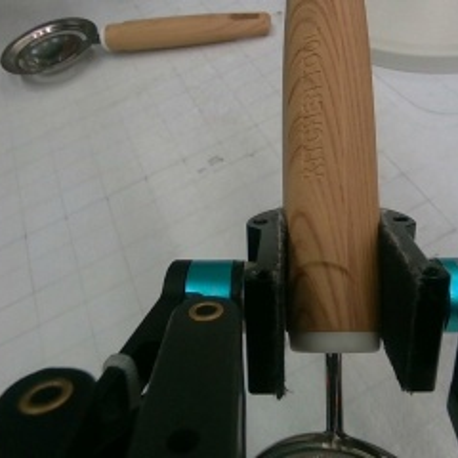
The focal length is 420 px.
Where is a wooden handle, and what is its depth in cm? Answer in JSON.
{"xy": [184, 31], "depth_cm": 28.8}
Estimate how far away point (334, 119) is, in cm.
8.9
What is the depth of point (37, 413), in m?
0.05
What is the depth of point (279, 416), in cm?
15.6
